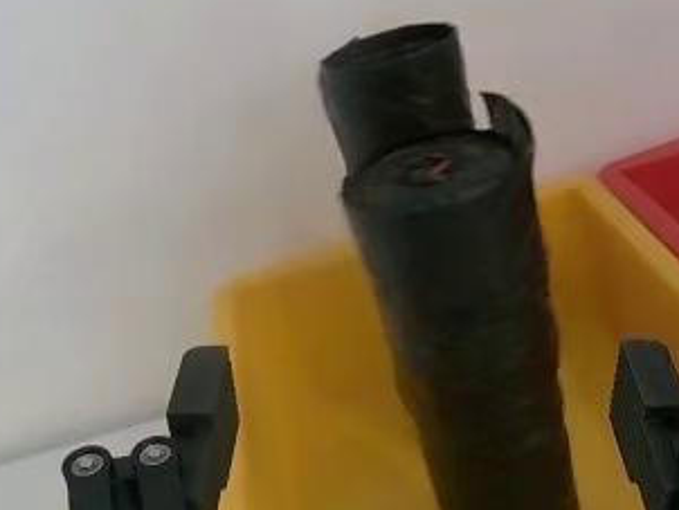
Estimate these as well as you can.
what depth is the surface at (405, 508) at
1. 28.9 inches
2. 13.9 inches
2
how about the surface at (603, 108), is it farther than 8 inches from the camera
1. No
2. Yes
2
Find the depth of the garbage bag near (468, 344).
1. 4.5 inches
2. 2.4 inches
3. 16.1 inches
4. 8.5 inches
4
What is the depth value of the surface at (603, 156)?
1. 33.4 inches
2. 16.7 inches
3. 47.4 inches
4. 23.6 inches
2
Please estimate how far the surface at (154, 362) lies from the garbage bag near (468, 344).
1. 11.0 inches
2. 5.4 inches
3. 7.7 inches
4. 15.7 inches
1
Distance of the surface at (154, 362) from the lens?
1. 28.3 inches
2. 18.2 inches
2
Can you tell how far the surface at (453, 430) is from the camera?
1. 87.2 inches
2. 9.2 inches
3. 19.4 inches
4. 41.1 inches
2
